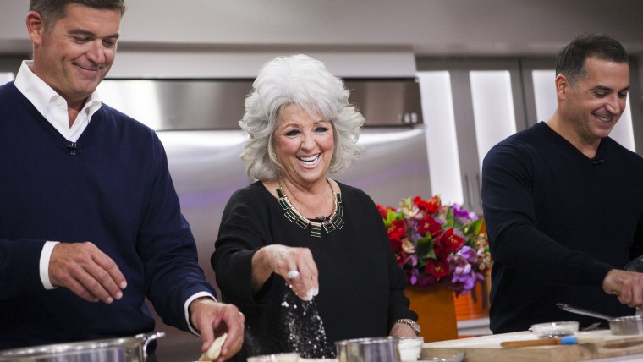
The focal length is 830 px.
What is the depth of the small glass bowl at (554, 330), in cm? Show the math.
Edge pixels: (529, 330), (579, 326)
Physical span ≈ 10.2 cm
Apparent span = sqrt((579 - 529)^2 + (330 - 326)^2) = 50 px
Depth = focal length * physical span / apparent span = 830 * 10.2 / 50 = 169.3 cm
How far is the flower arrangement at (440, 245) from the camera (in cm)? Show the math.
Edge pixels: (390, 243), (487, 243)
Physical span ≈ 28.0 cm
Apparent span = 487 - 390 = 97 px
Depth = focal length * physical span / apparent span = 830 * 28.0 / 97 = 239.6 cm
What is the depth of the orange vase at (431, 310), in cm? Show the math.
Edge pixels: (431, 286), (431, 342)
Physical span ≈ 15.8 cm
Apparent span = 342 - 286 = 56 px
Depth = focal length * physical span / apparent span = 830 * 15.8 / 56 = 234.2 cm
